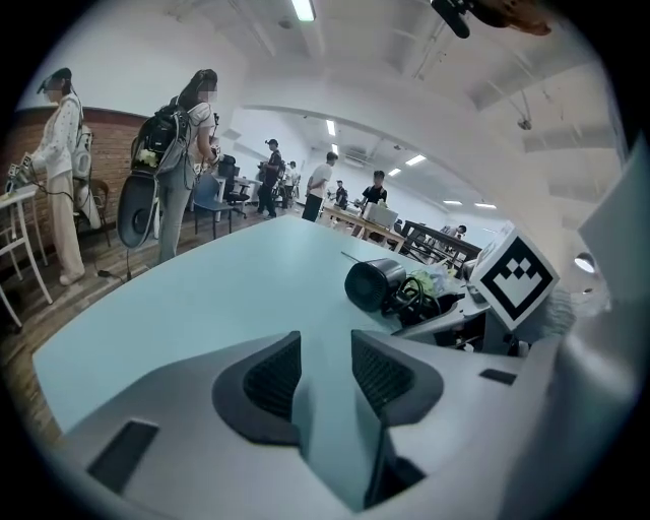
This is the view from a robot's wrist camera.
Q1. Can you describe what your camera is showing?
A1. My gripper's two jaws are over a pale blue-green table with a dark round object and other items on it, while several people stand around a large white room behind it.

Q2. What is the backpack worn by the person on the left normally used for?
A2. Carrying belongings

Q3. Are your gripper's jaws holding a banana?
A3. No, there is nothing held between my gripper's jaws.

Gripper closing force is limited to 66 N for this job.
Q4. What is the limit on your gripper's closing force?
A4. 66 N

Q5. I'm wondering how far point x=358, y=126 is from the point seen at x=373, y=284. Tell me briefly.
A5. 276.2 cm

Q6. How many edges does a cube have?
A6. A cube has 12 edges.

